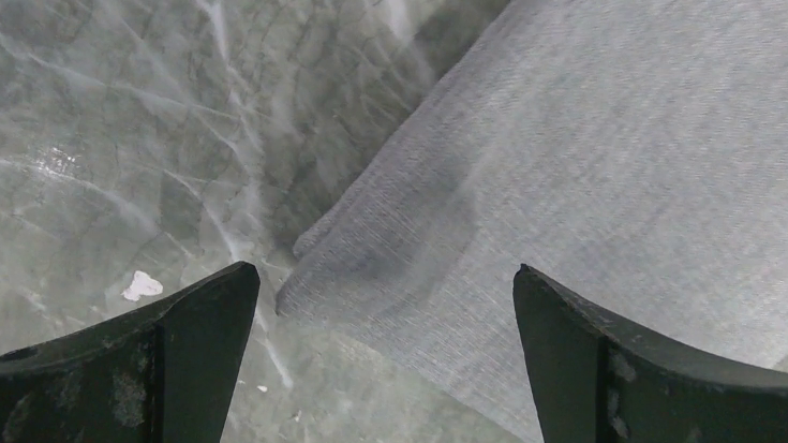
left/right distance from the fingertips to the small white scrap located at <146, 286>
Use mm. 84 left
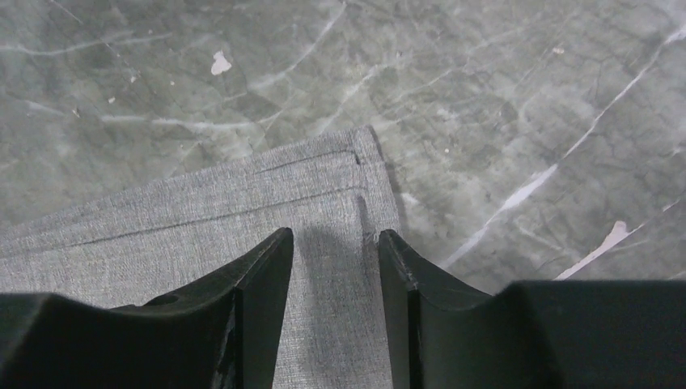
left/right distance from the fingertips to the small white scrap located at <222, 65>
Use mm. 61 left
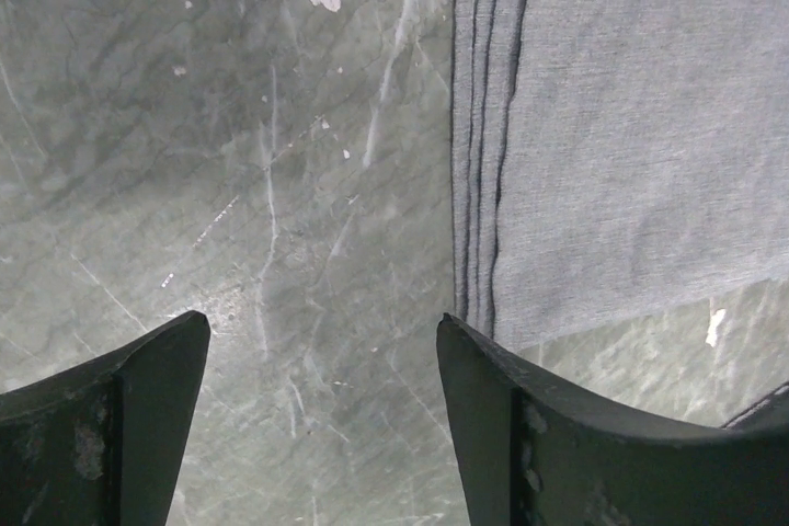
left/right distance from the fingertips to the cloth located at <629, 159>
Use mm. 164 right
